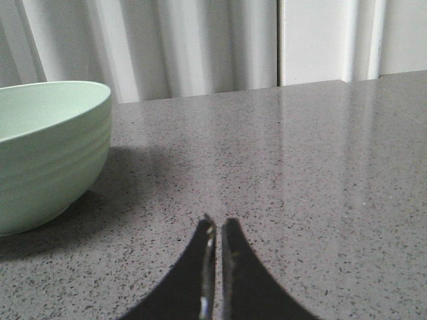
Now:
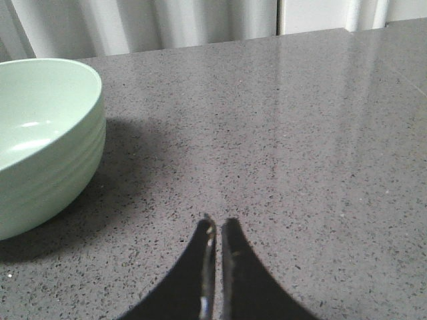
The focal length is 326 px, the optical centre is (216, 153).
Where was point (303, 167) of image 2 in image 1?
[304, 179]
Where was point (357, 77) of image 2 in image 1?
[355, 112]
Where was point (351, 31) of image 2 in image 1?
[347, 81]
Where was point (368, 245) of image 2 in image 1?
[374, 240]
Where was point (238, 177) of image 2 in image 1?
[239, 187]
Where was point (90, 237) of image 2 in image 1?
[85, 238]
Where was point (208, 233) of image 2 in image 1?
on the gripper
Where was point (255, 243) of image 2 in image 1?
[255, 241]
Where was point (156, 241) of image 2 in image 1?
[152, 241]
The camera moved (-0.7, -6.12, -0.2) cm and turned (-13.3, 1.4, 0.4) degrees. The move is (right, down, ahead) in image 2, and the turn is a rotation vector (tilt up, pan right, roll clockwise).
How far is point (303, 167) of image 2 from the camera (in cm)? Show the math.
In image 1: (304, 179)
Lens distortion: small
Without the rotation = (304, 179) rotated by (13.3, -1.4, -0.4) degrees = (296, 102)
Shift in y = 102 - 167 = -65 px
Pixels from centre = 102 - 153 = -51 px
Depth = (focal length × move down - pixels from centre × move ahead) / shift = (326 × (-6.12) - (-51) × (-0.2)) / (-65) = (-1995.12 - 10.2) / (-65) = -2005.32 / (-65) = 30.9 cm
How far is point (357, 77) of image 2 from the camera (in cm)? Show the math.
In image 1: (355, 112)
Lens distortion: small
Without the rotation = (355, 112) rotated by (13.3, -1.4, -0.4) degrees = (353, 31)
Shift in y = 31 - 77 = -46 px
Pixels from centre = 31 - 153 = -122 px
Depth = (focal length × move down - pixels from centre × move ahead) / shift = (326 × (-6.12) - (-122) × (-0.2)) / (-46) = (-1995.12 - 24.4) / (-46) = -2019.52 / (-46) = 43.9 cm
